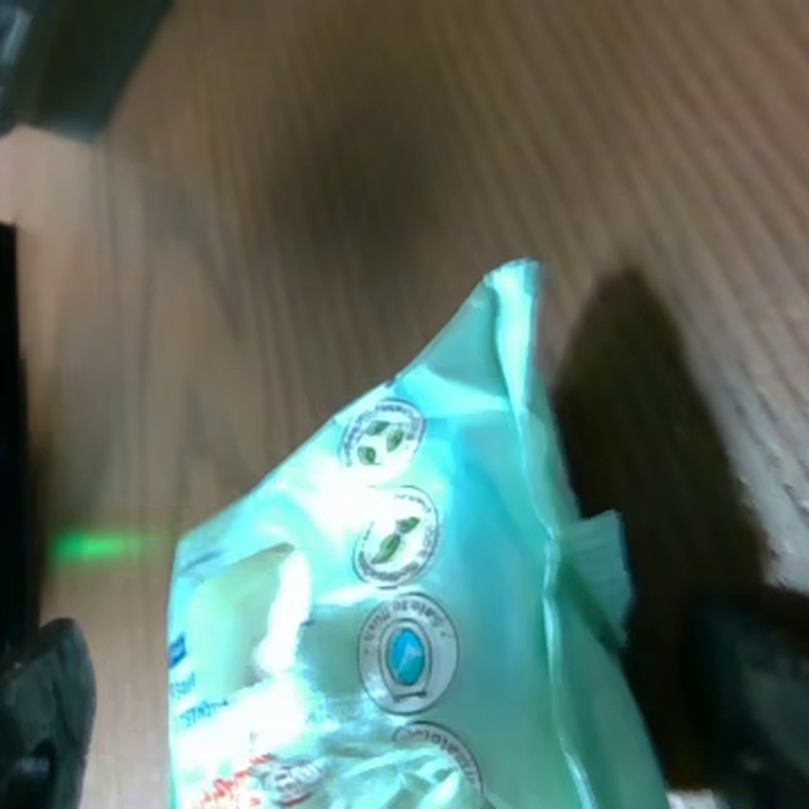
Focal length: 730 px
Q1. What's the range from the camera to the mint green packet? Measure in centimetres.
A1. ~9.6 centimetres

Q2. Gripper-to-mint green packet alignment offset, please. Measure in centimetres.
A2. Right: 0.4 centimetres and down: 0.2 centimetres

